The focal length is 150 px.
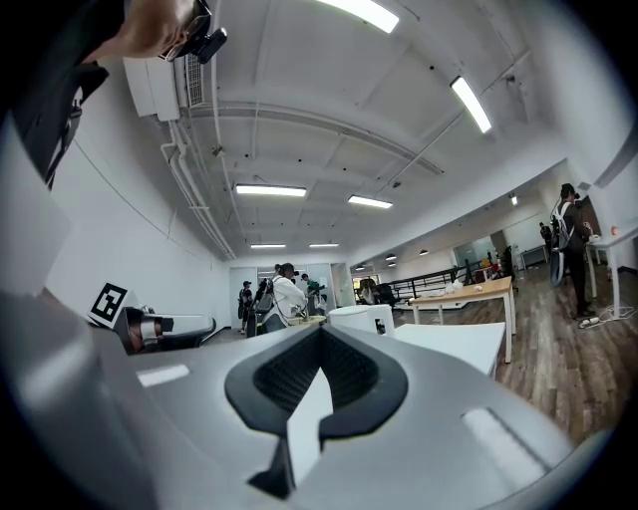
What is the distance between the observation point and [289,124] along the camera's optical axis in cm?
168.3

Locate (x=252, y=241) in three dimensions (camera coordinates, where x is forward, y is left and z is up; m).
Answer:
(5.578, 2.743, 0.425)

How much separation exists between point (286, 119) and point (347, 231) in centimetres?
496.6

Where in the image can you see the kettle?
(361, 319)

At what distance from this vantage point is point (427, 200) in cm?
335.1

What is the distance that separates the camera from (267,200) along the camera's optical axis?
3.717 m

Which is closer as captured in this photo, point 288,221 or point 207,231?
point 207,231

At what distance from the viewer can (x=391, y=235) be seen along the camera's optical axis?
15.018ft

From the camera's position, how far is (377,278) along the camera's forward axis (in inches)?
250.28

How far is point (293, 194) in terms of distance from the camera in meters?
2.443

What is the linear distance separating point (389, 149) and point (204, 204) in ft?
10.962

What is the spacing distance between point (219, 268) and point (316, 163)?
4.606 meters

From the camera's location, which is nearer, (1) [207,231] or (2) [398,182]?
(2) [398,182]

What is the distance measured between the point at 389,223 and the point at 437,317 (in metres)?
3.067

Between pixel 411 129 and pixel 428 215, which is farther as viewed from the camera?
pixel 428 215

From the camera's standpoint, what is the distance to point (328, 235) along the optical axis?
6.190 metres

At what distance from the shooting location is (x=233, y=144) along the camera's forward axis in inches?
76.77

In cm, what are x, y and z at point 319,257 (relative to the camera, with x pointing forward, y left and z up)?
(588.3, 12.3, -20.2)
